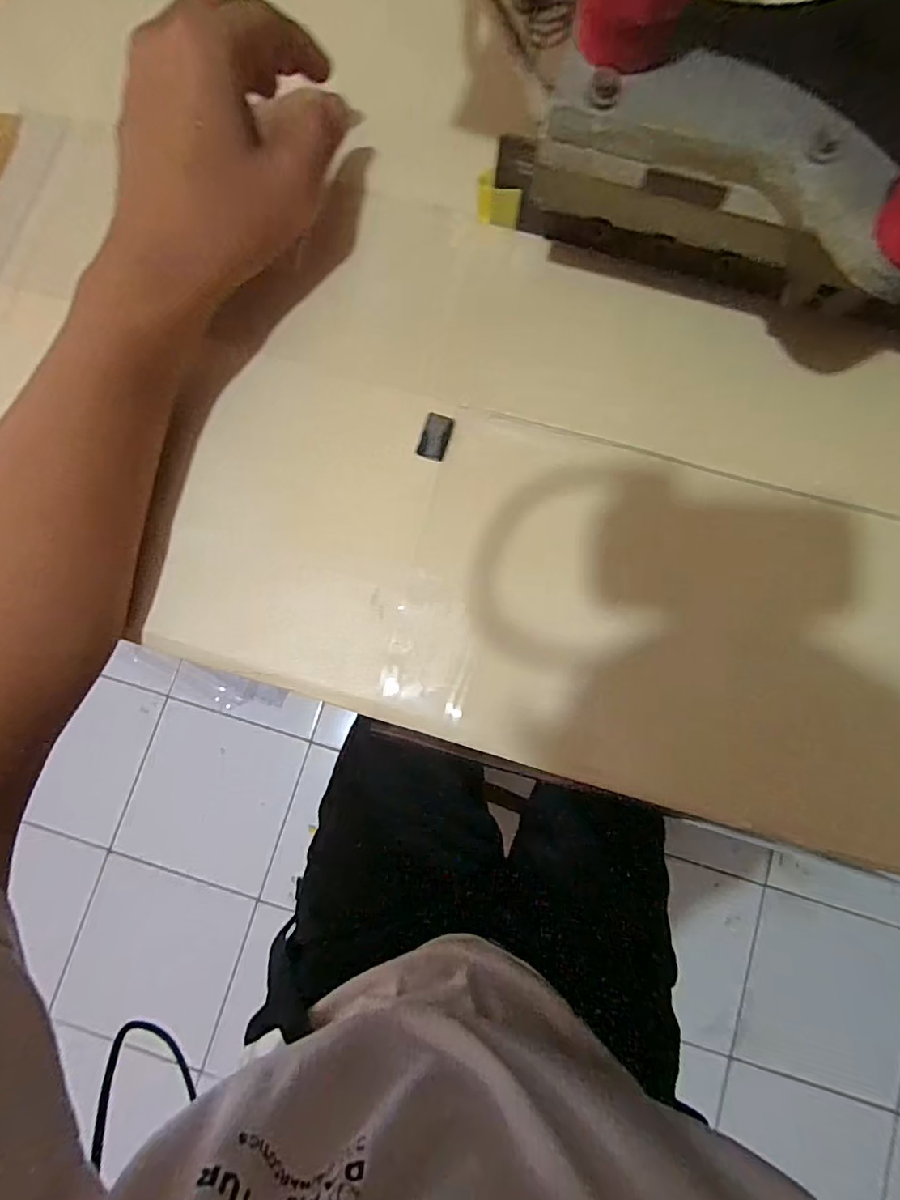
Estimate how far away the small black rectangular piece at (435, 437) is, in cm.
26.0
